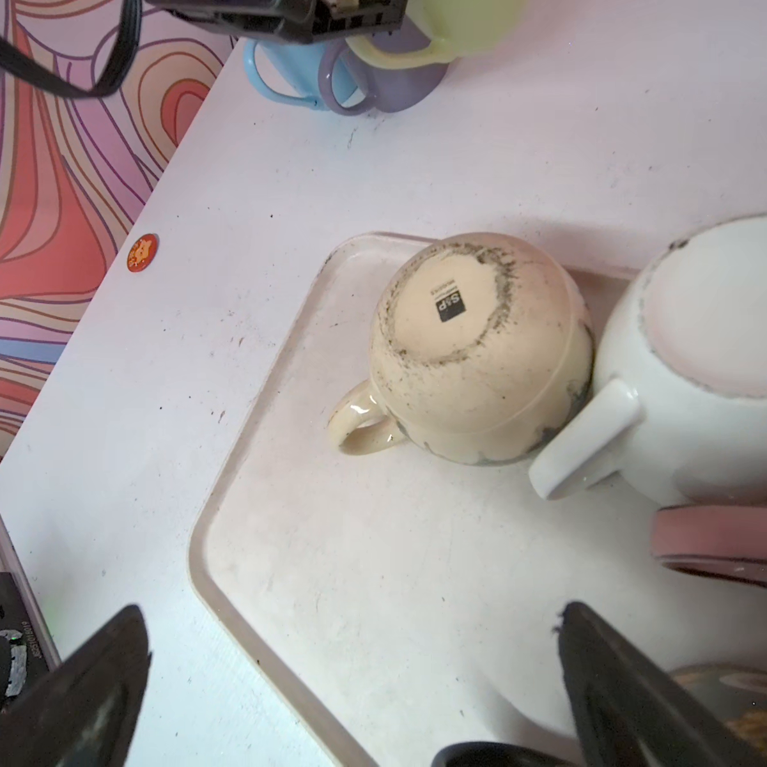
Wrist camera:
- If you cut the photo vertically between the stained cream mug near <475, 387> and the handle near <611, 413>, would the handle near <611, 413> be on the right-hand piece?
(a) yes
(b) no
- (a)
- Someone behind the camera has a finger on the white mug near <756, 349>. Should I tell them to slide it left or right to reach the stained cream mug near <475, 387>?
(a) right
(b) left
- (b)
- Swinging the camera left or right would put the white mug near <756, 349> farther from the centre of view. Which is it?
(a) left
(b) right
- (a)
